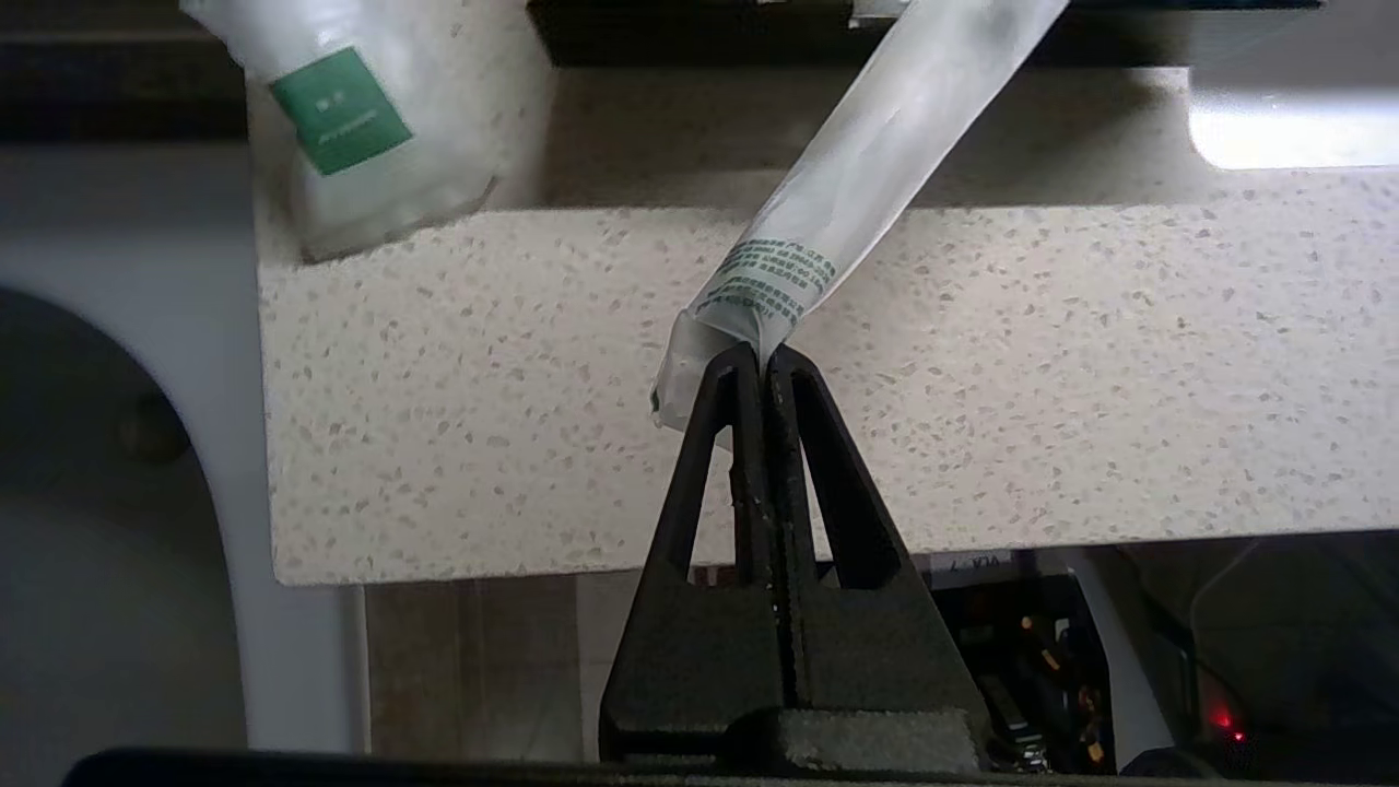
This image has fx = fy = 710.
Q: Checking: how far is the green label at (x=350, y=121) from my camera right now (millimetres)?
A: ~202 millimetres
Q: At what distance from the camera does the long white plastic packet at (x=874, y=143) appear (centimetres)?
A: ~14.1 centimetres
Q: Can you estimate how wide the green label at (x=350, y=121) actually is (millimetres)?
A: ~27 millimetres
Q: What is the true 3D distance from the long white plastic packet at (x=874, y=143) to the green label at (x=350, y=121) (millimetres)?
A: ~151 millimetres
